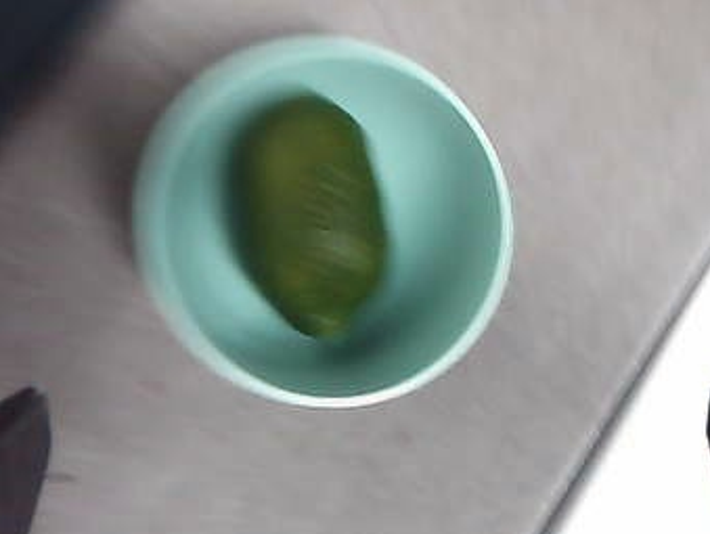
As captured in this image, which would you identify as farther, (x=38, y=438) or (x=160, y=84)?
(x=160, y=84)

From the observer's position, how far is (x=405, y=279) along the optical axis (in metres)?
0.355

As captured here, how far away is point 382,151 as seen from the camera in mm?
354

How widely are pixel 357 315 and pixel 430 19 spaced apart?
0.417ft

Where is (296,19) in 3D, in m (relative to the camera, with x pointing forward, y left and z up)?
(0.378, 0.024, 0.100)

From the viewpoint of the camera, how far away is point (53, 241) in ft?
1.175

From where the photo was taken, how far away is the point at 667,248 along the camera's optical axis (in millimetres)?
384

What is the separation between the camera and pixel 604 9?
0.392 meters

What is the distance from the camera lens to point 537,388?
14.68 inches

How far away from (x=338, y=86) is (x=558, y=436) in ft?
0.519

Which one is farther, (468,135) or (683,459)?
(683,459)

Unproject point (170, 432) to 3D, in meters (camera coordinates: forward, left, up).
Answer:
(0.356, 0.067, -0.060)

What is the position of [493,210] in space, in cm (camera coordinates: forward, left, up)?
(32.8, -4.8, 2.0)

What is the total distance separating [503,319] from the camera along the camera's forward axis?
37.4 centimetres

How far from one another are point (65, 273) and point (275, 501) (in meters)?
0.114

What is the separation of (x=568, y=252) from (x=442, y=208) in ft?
0.212

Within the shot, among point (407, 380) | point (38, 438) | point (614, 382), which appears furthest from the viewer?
point (614, 382)

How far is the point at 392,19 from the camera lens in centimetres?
38.2

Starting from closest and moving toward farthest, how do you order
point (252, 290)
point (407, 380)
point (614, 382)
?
point (407, 380) → point (252, 290) → point (614, 382)

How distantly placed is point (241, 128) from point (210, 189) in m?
0.025

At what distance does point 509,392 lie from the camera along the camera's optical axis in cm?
37.2

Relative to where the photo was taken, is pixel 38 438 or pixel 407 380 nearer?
pixel 38 438

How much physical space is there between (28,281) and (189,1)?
0.408 feet
